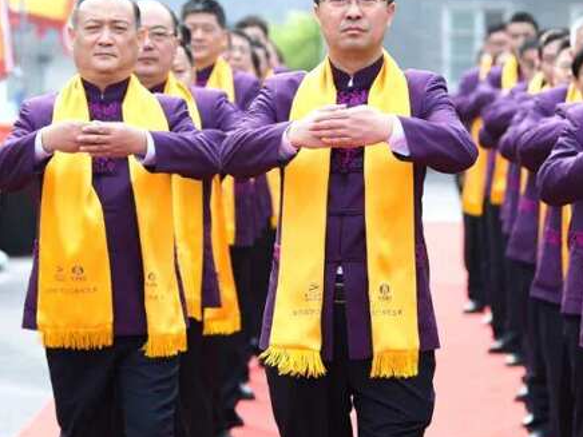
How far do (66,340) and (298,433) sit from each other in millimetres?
933

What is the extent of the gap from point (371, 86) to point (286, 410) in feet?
3.01

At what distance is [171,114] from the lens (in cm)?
653

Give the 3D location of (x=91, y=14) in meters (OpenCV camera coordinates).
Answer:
(-0.60, -0.62, 6.26)

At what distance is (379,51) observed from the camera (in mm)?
5656

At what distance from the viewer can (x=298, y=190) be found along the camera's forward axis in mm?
5560

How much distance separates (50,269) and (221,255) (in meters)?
2.28

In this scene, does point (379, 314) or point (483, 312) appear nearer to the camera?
point (379, 314)

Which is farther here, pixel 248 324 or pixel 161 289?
pixel 248 324

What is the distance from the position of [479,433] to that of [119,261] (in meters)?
4.46

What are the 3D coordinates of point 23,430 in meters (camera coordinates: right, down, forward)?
(-1.33, 1.06, 10.29)

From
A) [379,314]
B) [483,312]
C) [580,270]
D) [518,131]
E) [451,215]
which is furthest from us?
[451,215]

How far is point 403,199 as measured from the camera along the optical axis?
5559mm

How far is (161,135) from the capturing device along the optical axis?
20.2 feet

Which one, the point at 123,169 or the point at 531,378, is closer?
the point at 123,169

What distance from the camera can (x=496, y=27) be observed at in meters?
15.8

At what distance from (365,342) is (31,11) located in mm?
19478

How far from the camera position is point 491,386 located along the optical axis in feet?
40.3

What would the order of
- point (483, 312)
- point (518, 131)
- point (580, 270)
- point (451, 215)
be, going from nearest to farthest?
point (580, 270), point (518, 131), point (483, 312), point (451, 215)

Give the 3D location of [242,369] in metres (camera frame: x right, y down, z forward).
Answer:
(-0.27, 0.85, 11.59)

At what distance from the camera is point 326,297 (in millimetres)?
5554

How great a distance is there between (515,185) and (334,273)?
6.70m

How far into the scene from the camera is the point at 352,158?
219 inches
